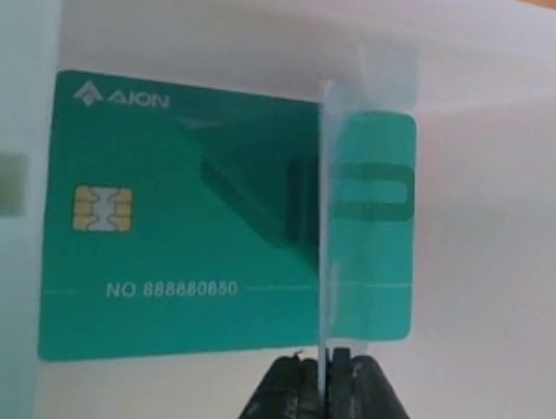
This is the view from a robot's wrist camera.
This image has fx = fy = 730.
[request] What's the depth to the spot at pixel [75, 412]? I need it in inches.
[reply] 6.2 in
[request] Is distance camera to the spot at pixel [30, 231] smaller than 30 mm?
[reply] No
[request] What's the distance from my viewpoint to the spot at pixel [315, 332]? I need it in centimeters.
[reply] 16.3 cm
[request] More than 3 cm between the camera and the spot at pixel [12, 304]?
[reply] Yes
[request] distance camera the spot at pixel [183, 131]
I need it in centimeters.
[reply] 14.8 cm
